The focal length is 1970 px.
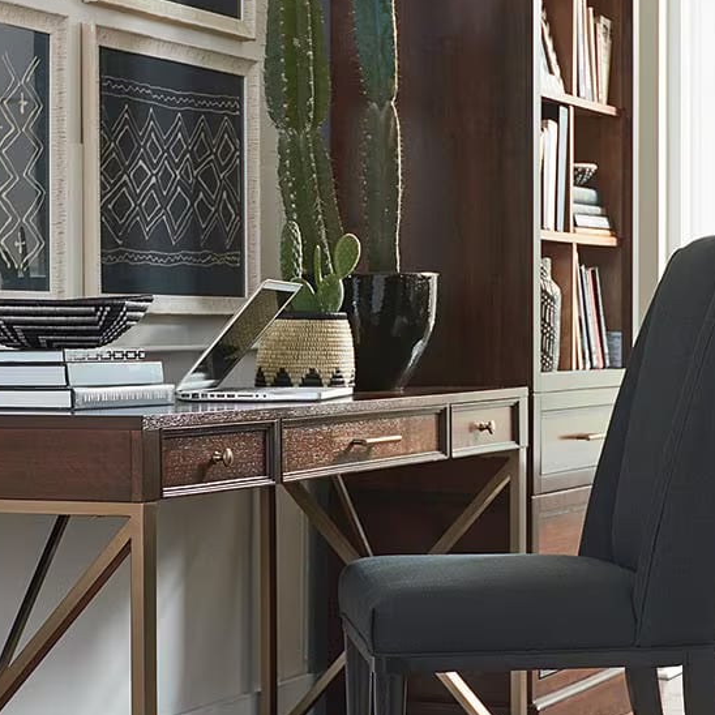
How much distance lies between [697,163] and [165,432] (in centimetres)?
324

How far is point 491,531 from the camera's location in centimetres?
401

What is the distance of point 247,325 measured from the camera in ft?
10.6

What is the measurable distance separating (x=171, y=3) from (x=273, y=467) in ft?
3.74

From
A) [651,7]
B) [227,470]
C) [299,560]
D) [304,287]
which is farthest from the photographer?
[651,7]

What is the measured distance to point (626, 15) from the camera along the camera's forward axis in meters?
4.56

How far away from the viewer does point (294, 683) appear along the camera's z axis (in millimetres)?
4145

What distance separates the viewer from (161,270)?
363 centimetres

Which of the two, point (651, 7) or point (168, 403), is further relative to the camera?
point (651, 7)

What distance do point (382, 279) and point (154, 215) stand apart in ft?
1.49

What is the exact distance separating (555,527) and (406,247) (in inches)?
26.6

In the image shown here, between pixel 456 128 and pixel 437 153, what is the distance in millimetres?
63

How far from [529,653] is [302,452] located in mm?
462

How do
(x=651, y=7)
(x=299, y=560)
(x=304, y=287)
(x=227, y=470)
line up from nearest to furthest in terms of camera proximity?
(x=227, y=470)
(x=304, y=287)
(x=299, y=560)
(x=651, y=7)

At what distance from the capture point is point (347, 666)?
3.25 metres

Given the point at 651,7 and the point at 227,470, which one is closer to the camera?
the point at 227,470

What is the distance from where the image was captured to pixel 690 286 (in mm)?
3026

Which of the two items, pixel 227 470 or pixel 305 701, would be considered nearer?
pixel 227 470

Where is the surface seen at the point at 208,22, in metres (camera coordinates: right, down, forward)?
(-0.29, -0.64, 3.78)

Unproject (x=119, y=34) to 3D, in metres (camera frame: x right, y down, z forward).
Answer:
(-0.42, -0.57, 3.50)

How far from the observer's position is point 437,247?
4050mm

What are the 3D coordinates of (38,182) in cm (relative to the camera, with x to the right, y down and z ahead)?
(-53, -29, 328)

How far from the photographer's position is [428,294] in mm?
3773
